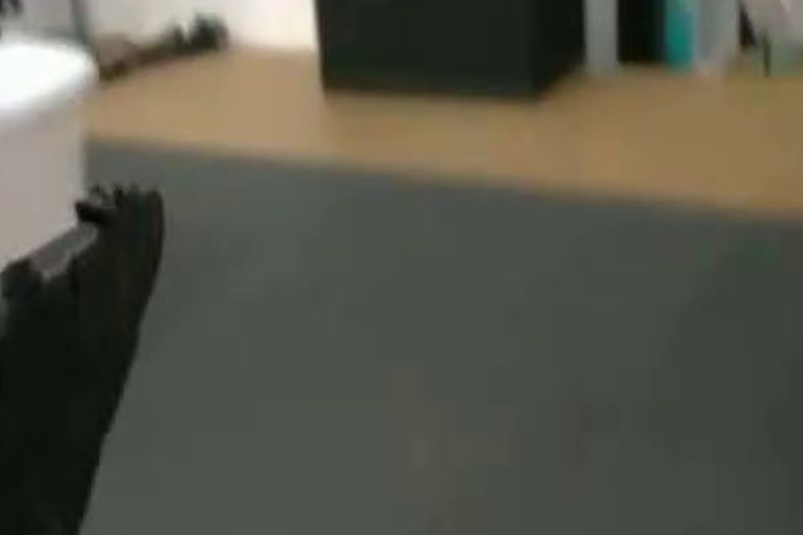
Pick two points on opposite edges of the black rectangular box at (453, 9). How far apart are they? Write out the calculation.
Actual span: about 22.2 cm
Edges: (317, 9), (582, 9)
Span in the image = 582 - 317 = 265 px
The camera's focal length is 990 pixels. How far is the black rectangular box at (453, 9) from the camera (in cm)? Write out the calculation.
Depth = focal length * actual span / span in the image = 990 * 22.2 / 265 = 82.9 cm
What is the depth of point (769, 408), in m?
0.397
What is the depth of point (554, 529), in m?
0.347
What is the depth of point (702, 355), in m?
0.435
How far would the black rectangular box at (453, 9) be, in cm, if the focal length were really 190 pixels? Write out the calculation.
Depth = focal length * actual span / span in the image = 190 * 22.2 / 265 = 15.9 cm
